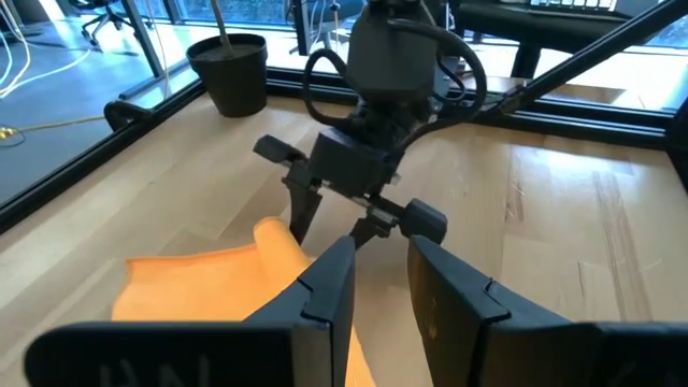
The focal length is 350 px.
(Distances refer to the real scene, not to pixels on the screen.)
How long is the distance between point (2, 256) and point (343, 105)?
1.522 ft

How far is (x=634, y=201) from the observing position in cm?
38.8

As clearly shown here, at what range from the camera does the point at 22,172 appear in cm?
195.0

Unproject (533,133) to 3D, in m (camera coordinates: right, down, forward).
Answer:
(0.266, -0.090, 0.494)

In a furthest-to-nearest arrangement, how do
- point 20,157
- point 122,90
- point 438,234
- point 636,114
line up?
point 122,90
point 20,157
point 636,114
point 438,234

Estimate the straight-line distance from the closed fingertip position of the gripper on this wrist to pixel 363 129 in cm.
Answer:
19.8

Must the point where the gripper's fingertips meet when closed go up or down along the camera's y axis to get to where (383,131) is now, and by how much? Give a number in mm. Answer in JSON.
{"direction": "up", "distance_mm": 74}

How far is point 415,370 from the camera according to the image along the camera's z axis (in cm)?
26.4

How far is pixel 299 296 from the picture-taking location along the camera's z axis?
0.224 ft

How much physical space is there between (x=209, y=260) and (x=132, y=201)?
15.5 centimetres

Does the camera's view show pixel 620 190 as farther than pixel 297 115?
No

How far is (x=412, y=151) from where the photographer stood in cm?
47.4

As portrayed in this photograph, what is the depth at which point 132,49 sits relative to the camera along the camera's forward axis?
3.32 m

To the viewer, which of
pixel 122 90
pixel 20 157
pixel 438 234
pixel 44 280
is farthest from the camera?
pixel 122 90

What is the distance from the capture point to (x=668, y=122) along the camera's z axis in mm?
455

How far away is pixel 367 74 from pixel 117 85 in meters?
3.28

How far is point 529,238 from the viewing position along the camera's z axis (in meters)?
0.35

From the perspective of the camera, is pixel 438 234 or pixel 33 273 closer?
pixel 438 234

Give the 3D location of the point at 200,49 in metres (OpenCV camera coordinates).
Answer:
(-0.230, -0.230, 0.541)

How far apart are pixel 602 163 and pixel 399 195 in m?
0.27

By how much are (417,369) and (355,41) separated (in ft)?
0.80

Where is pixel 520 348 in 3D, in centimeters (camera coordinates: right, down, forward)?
(2.4, 2.1, 4.7)

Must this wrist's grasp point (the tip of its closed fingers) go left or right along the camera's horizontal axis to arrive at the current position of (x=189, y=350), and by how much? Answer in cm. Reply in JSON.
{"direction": "left", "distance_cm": 2.6}

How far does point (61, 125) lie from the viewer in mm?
2348

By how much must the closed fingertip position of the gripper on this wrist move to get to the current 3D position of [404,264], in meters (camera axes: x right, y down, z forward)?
(0.046, 0.047, 0.227)

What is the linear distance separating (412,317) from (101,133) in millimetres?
2607

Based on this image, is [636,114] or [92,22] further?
[92,22]
